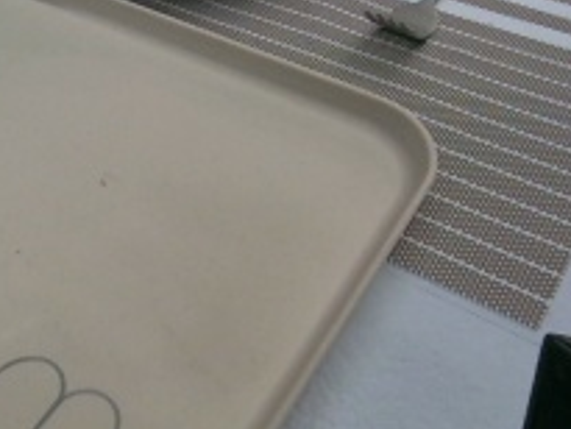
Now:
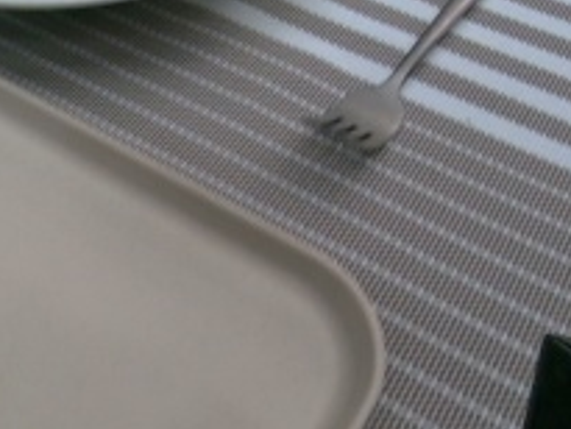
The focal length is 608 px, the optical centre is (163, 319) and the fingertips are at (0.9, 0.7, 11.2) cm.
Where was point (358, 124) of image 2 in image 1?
[404, 26]
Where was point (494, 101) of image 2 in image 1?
[509, 9]
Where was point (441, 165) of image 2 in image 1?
[470, 52]
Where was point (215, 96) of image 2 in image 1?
[293, 16]
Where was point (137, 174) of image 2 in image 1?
[244, 63]
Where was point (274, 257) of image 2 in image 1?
[350, 108]
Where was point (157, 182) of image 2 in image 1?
[253, 62]
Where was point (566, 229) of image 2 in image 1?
[570, 87]
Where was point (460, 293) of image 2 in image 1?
[490, 130]
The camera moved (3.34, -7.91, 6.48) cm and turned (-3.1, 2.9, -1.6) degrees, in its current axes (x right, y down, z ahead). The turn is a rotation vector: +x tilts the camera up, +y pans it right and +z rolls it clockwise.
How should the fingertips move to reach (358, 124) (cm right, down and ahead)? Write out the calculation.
Match in image 1: (404, 26)
Lens distortion: small
Without the rotation = (404, 26) rotated by (3.1, -2.9, 1.6) degrees = (384, -3)
Parallax in y = -3 − 124 = -127 px
Pixels from centre = -3 − 319 = -322 px
Depth = (focal length × move down − pixels from centre × move ahead) / parallax = (608 × (-7.91) − (-322) × 6.48) / (-127) = (-4809.28 − (-2086.56)) / (-127) = -2722.72 / (-127) = 21.4 cm
Right of the camera = (x − centre x) × depth / focal length = (358 − 163) × 21.4 / 608 = 6.9 cm
Down from the camera = (y − centre y) × depth / focal length = (124 − 319) × 21.4 / 608 = -6.9 cm
From the fingertips = (right, down, depth) − fingertips = (6.9, -6.9, 21.4) − (0.9, 0.7, 11.2) = (6.0, -7.6, 10.2) cm
Is that point where the fingertips would close? no
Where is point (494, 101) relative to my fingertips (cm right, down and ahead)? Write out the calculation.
Match in image 1: (509, 9)
Lens distortion: small
Without the rotation = (509, 9) rotated by (3.1, -2.9, 1.6) degrees = (487, -15)
Parallax in y = -15 − 101 = -116 px
Pixels from centre = -15 − 319 = -334 px
Depth = (focal length × move down − pixels from centre × move ahead) / parallax = (608 × (-7.91) − (-334) × 6.48) / (-116) = (-4809.28 − (-2164.32)) / (-116) = -2644.96 / (-116) = 22.8 cm
Right of the camera ≈ 12.6 cm
Down from the camera ≈ -8.3 cm
From the fingertips = (right, down, depth) − fingertips = (12.6, -8.3, 22.8) − (0.9, 0.7, 11.2) = (11.7, -9.0, 11.6) cm
Is that point where the fingertips would close? no
